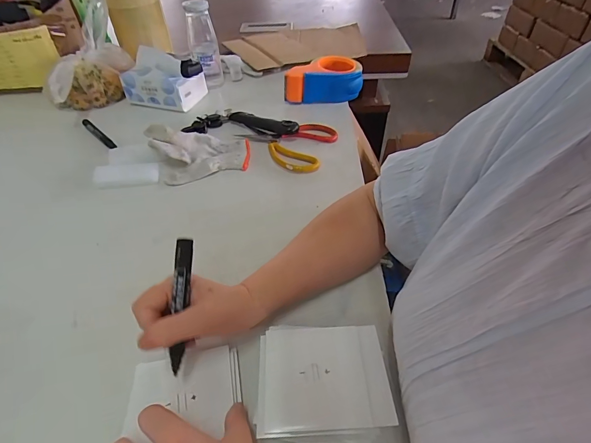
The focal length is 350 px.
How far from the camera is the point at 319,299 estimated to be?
1.335 ft

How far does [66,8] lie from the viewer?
30.70 inches

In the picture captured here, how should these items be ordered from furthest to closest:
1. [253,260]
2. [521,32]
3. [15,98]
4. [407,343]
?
1. [521,32]
2. [15,98]
3. [253,260]
4. [407,343]

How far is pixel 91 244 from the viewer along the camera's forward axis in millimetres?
484

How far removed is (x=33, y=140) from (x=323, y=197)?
56.7cm

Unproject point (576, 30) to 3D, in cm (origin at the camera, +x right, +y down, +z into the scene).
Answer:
(149.8, -101.8, 189.2)

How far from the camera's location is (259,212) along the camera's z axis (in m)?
0.521

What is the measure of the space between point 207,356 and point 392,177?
0.853 ft

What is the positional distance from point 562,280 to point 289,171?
1.386ft

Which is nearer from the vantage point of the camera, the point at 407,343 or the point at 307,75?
the point at 407,343

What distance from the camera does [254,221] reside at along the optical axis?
504mm

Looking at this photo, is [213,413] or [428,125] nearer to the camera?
[213,413]

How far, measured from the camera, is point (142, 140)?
0.624m

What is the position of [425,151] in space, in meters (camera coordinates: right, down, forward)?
(0.131, -0.071, 0.358)

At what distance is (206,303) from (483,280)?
217mm

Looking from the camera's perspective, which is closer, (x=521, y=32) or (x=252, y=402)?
(x=252, y=402)

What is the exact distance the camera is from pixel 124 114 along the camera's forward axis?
721 millimetres

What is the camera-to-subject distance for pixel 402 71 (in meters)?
0.942

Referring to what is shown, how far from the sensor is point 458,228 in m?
0.294

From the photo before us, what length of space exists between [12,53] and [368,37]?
86.6cm

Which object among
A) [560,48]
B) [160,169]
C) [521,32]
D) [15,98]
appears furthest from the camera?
[521,32]

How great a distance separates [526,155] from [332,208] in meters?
0.217

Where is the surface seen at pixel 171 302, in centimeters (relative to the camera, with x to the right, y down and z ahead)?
(-10.5, 6.9, 30.2)
